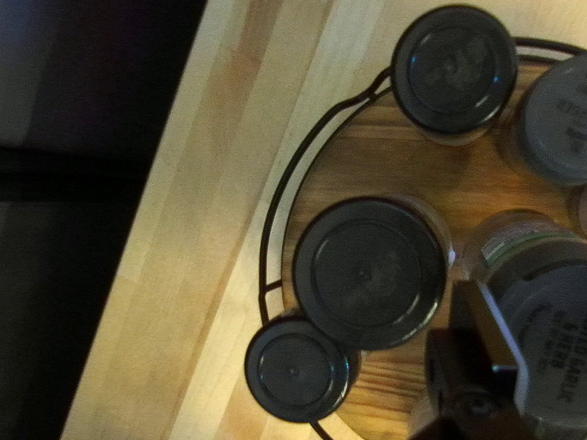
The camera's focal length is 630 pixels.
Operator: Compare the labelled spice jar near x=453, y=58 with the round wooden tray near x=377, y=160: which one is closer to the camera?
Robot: labelled spice jar
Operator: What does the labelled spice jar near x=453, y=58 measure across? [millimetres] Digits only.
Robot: 44
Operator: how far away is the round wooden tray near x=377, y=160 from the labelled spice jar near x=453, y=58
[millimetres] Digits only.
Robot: 119
